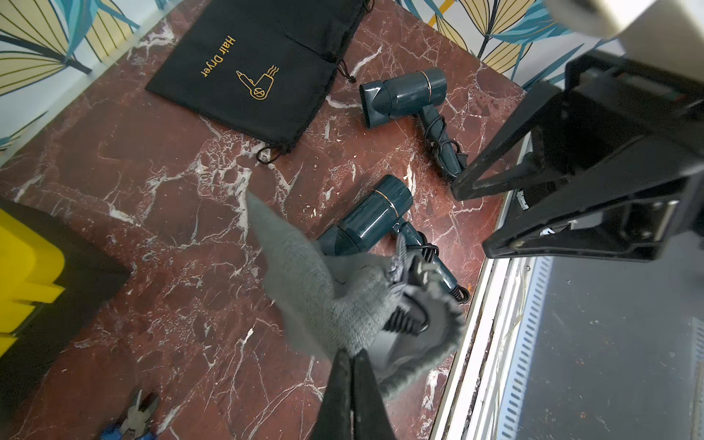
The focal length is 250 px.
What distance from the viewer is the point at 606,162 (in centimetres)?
10.9

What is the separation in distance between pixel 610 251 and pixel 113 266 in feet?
1.568

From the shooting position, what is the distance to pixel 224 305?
353 millimetres

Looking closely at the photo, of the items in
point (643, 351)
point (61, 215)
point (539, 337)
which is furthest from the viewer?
point (643, 351)

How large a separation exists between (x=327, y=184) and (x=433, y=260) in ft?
0.695

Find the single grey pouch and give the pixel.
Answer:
[305, 274]

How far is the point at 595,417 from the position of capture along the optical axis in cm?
42.4

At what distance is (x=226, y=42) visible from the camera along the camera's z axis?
1.422 feet

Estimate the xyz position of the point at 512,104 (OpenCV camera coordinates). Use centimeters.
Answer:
(36.8, -24.5, 56.2)

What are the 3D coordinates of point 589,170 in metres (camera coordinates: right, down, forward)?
(0.111, -0.021, 0.114)

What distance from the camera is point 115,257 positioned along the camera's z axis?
0.338 m

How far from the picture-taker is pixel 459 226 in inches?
18.17

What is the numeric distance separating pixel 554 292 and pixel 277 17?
0.714 m

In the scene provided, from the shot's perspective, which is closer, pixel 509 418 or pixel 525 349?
pixel 509 418

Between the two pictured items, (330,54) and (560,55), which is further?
(560,55)

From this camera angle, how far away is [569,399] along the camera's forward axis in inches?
16.63

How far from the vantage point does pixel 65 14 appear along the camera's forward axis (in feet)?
1.150

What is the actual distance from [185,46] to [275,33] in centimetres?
15.3
